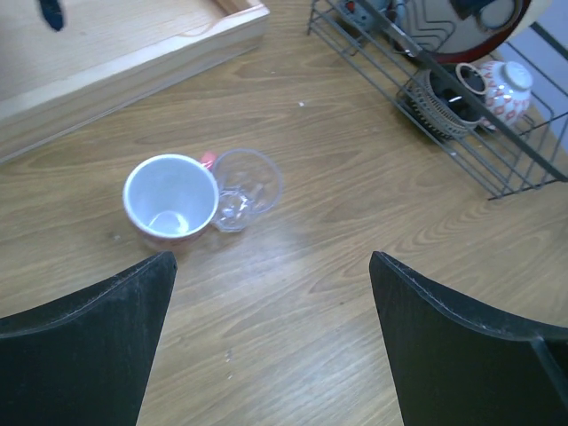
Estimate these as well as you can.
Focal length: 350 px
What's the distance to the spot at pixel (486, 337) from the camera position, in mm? Roughly 63 mm.
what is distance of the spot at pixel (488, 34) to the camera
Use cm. The spot at pixel (488, 34) sits about 48.1 cm away.
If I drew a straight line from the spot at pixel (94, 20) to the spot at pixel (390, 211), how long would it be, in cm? About 41.3 cm, straight-line.
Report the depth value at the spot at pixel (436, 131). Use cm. I'd say 47.7 cm.
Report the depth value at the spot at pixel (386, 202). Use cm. Depth: 44.1 cm.
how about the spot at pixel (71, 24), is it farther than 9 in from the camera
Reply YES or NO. YES
